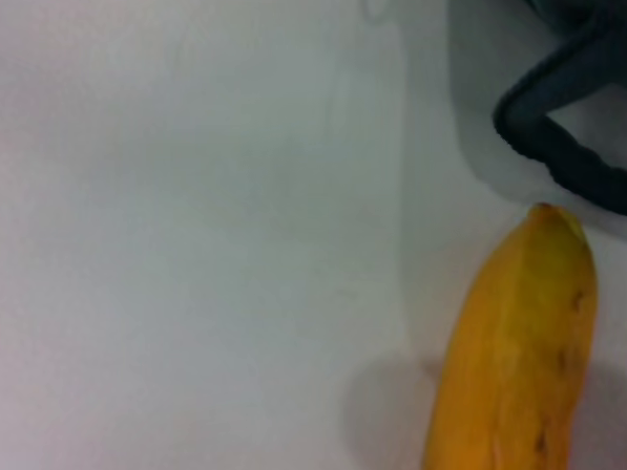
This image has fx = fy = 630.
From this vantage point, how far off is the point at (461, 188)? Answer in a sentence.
In camera coordinates, the point at (461, 188) has a depth of 0.233 metres.
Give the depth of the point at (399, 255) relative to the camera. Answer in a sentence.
In camera coordinates, the point at (399, 255) has a depth of 0.221 metres.
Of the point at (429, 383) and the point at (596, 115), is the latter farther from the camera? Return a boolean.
True
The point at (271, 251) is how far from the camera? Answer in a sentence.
The distance from the camera to the point at (271, 251) is 0.209 metres.
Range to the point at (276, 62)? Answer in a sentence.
The distance between the lens and the point at (276, 62) is 0.224 metres.
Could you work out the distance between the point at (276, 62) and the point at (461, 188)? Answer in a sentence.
The straight-line distance between the point at (276, 62) and the point at (461, 188) is 0.081 metres.
